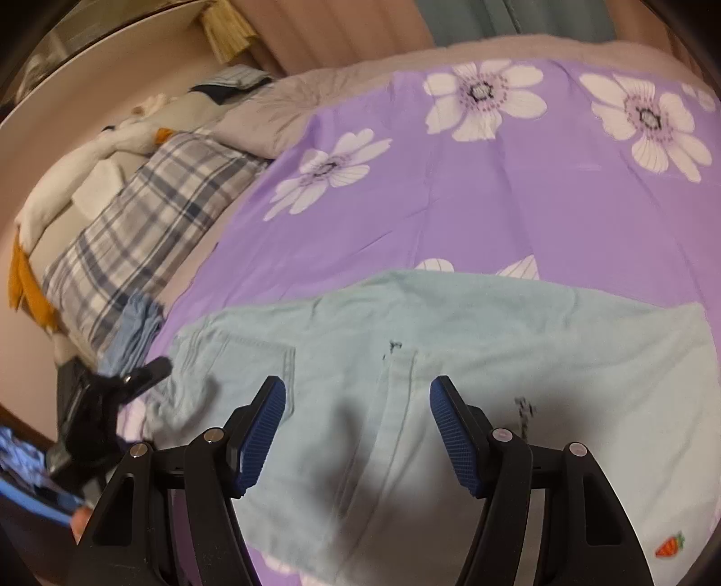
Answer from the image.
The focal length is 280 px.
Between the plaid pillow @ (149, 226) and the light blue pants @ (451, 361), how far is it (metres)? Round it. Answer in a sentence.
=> Measured point to point, the light blue pants @ (451, 361) and the plaid pillow @ (149, 226) are 0.72 metres apart.
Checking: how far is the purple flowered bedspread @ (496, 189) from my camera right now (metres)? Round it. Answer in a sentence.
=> Seen from the camera, the purple flowered bedspread @ (496, 189) lies at a depth of 0.23 metres.
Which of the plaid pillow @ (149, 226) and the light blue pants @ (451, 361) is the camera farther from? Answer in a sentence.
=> Looking at the plaid pillow @ (149, 226) and the light blue pants @ (451, 361), the one further back is the plaid pillow.
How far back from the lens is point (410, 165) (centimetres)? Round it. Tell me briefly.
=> The z-distance from the camera to point (410, 165) is 34 centimetres.
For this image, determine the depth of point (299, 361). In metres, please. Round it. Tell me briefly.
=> The distance from the camera to point (299, 361) is 0.19 metres.
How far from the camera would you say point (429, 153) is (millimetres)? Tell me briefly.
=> Point (429, 153) is at a depth of 335 millimetres.
